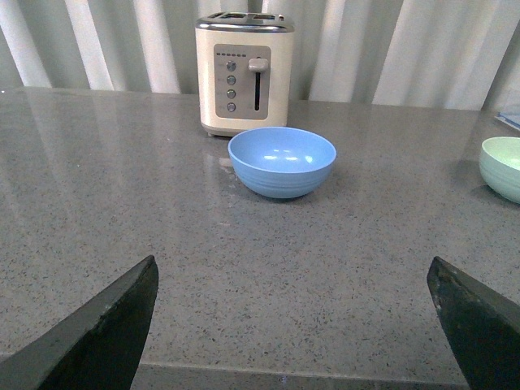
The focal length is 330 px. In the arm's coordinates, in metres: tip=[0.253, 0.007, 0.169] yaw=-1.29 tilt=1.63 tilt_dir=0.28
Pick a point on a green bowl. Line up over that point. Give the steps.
Green bowl: at (500, 166)
Where the gripper would land: below the image
Gap right in the image ≈ 0.289 m
Gap up in the image ≈ 0.288 m
Image right, in the arm's axes = (cos(yaw), sin(yaw)) = (cos(-1.29), sin(-1.29)) = (0.277, -0.961)
Image up, in the arm's axes = (-sin(yaw), cos(yaw)) = (0.961, 0.277)
Move = gap right · image right + gap up · image up = 0.289 · (0.277, -0.961) + 0.288 · (0.961, 0.277) = (0.357, -0.198) m
Goal = tip + move = (0.253, 0.007) + (0.357, -0.198) = (0.610, -0.191) m
Length of the move = √(0.357² + (-0.198)²) = 0.408 m
Already lined up (within 0.02 m)? 0.408 ≥ 0.02, so no
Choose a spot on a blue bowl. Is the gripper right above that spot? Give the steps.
Blue bowl: at (283, 162)
Where the gripper would land: below the image
Gap right in the image ≈ 0.027 m
Gap up in the image ≈ 0.358 m
Image right, in the arm's axes = (cos(yaw), sin(yaw)) = (cos(-1.29), sin(-1.29)) = (0.277, -0.961)
Image up, in the arm's axes = (-sin(yaw), cos(yaw)) = (0.961, 0.277)
Move = gap right · image right + gap up · image up = 0.027 · (0.277, -0.961) + 0.358 · (0.961, 0.277) = (0.352, 0.073) m
Goal = tip + move = (0.253, 0.007) + (0.352, 0.073) = (0.605, 0.080) m
Length of the move = √(0.352² + 0.073²) = 0.359 m
Lined up (within 0.02 m)? 0.359 ≥ 0.02, so no
